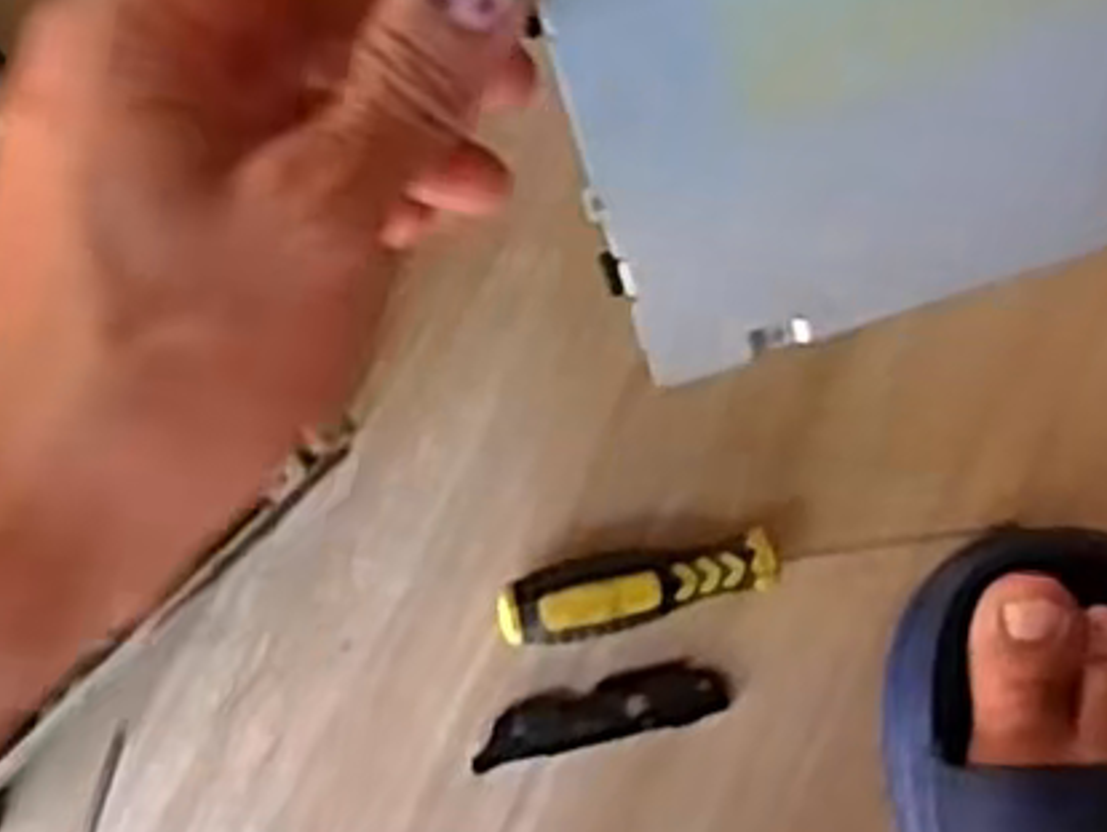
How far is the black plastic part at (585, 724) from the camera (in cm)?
51.1
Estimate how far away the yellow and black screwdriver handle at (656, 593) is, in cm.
50.4
